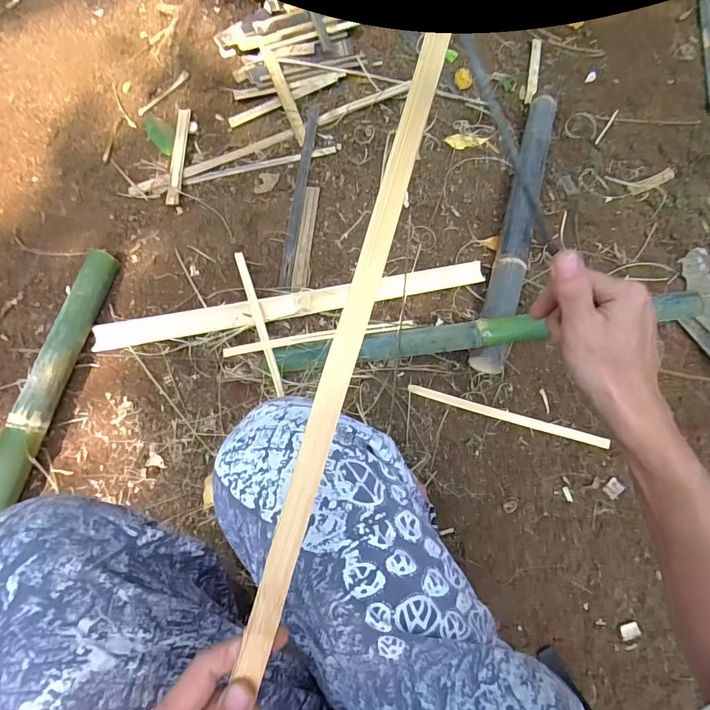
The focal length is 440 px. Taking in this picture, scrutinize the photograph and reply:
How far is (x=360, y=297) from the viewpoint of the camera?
0.901 ft

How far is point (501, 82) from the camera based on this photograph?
1.158 meters

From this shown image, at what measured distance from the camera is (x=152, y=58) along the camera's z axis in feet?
3.455

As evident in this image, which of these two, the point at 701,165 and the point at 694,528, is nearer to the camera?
the point at 694,528

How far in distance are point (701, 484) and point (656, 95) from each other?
1314 millimetres

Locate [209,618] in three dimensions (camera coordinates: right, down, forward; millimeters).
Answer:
(-111, 200, 336)

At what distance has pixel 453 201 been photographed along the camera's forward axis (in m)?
0.979

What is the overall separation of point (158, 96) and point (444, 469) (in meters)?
1.025

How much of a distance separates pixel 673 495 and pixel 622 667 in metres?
0.539

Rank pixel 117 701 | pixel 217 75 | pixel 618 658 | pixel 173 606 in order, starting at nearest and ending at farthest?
pixel 117 701 < pixel 173 606 < pixel 618 658 < pixel 217 75

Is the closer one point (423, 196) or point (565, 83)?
point (423, 196)

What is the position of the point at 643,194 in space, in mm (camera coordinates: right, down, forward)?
(667, -370, 1024)

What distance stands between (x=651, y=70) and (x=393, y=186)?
4.629 ft

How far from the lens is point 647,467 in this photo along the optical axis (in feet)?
1.014

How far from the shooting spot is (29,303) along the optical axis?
0.869 m

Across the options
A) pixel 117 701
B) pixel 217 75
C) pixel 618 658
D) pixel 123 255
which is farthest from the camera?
pixel 217 75

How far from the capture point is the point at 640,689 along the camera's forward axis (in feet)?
2.119

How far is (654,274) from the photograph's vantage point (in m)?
0.925

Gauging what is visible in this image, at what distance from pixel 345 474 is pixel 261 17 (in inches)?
43.67

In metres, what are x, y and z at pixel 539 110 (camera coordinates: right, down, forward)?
(0.432, -0.571, 1.036)

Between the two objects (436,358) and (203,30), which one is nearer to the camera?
(436,358)

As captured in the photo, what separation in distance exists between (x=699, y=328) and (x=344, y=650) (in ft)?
2.966

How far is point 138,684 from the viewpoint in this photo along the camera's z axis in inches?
11.04
